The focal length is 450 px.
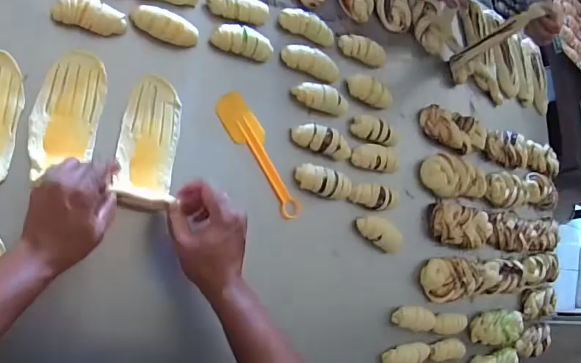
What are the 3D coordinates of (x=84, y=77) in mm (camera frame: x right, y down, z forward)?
(-255, -134, 516)

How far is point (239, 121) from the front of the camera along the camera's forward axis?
2.007ft

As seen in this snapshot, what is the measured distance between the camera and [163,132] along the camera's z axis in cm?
56.1

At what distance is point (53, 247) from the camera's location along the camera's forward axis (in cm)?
39.0

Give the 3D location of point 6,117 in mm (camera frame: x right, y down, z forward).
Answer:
(-333, -78, 455)

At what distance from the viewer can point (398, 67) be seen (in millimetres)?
844

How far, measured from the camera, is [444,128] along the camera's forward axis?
0.808 m

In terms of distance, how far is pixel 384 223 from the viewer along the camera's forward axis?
2.332 feet

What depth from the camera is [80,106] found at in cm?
50.9

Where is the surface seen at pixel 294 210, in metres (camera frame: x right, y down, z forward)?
(0.006, 0.041, 0.656)

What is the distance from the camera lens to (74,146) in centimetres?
49.5

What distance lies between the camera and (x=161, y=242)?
57.7cm
